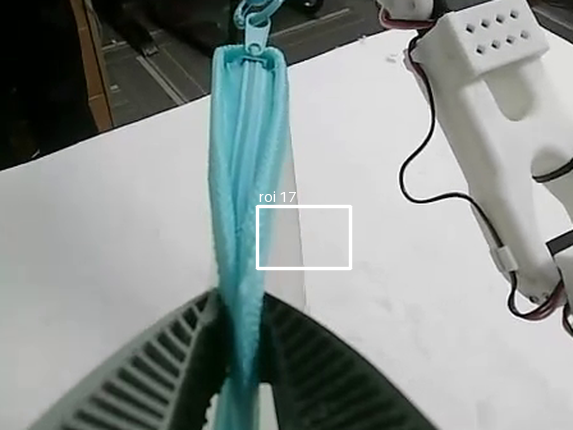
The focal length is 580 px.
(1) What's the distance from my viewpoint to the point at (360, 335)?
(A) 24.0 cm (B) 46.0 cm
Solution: (B) 46.0 cm
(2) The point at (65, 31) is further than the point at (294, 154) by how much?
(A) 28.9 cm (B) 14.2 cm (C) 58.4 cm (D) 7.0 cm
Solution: (C) 58.4 cm
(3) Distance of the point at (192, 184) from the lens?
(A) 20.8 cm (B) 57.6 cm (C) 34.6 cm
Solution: (B) 57.6 cm
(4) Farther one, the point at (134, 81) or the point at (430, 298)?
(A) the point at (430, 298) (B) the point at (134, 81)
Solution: (B) the point at (134, 81)
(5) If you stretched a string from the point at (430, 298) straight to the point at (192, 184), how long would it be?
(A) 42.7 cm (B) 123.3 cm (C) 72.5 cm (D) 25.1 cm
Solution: (D) 25.1 cm
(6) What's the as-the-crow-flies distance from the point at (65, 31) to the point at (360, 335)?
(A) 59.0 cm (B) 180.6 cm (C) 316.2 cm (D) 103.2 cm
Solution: (D) 103.2 cm
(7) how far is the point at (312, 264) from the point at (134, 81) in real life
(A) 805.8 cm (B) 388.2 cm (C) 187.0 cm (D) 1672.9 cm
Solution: (C) 187.0 cm
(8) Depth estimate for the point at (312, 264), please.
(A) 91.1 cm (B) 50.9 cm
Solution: (B) 50.9 cm
